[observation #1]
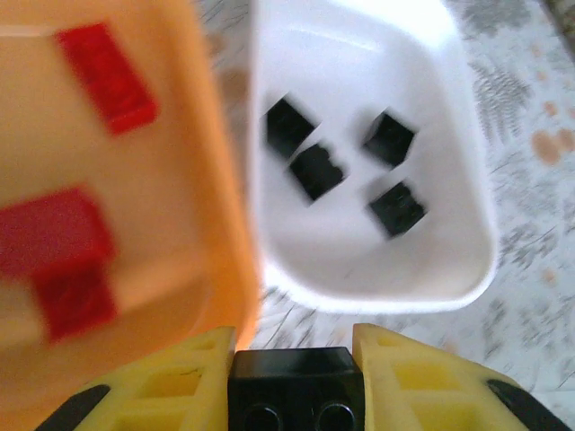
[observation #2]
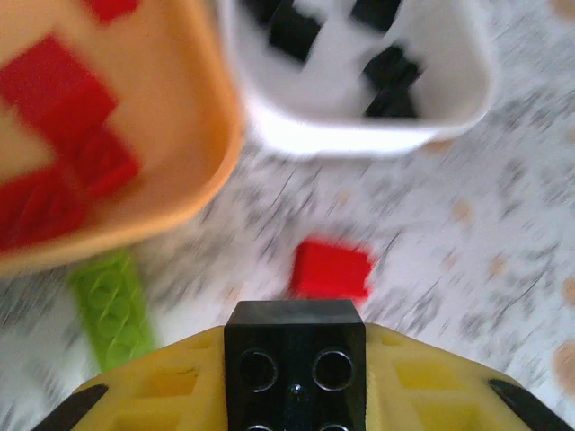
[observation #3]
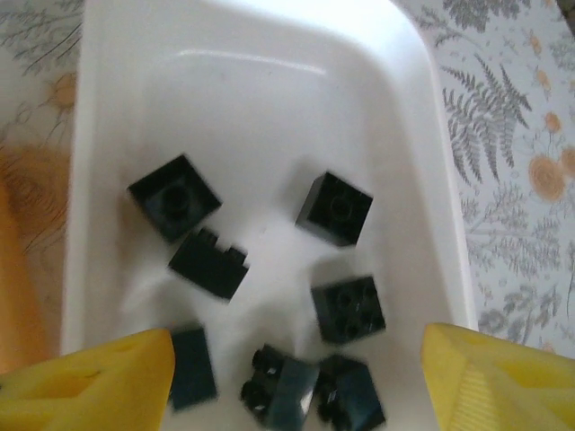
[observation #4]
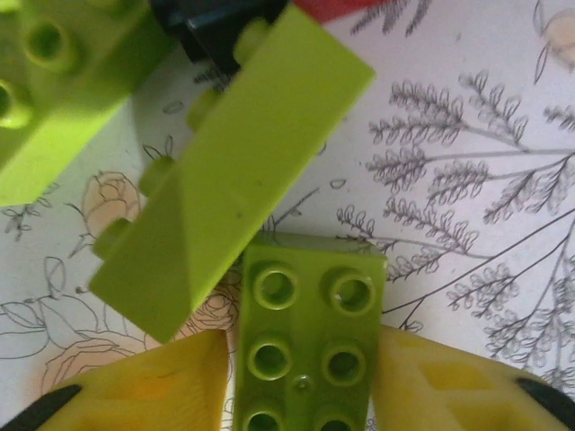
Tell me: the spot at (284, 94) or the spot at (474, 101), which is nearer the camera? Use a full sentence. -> Comparing how far the spot at (284, 94) and the spot at (474, 101) are from the camera, the nearer is the spot at (284, 94).
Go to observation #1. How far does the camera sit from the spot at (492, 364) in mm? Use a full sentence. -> The spot at (492, 364) has a depth from the camera of 274 millimetres.
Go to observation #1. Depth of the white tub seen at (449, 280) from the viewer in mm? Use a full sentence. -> Measured from the camera, the white tub seen at (449, 280) is 228 millimetres away.
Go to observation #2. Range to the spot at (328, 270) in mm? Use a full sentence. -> Along the camera's viewing axis, the spot at (328, 270) is 196 millimetres out.
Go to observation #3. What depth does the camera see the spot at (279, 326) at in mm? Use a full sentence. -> In camera coordinates, the spot at (279, 326) has a depth of 192 millimetres.
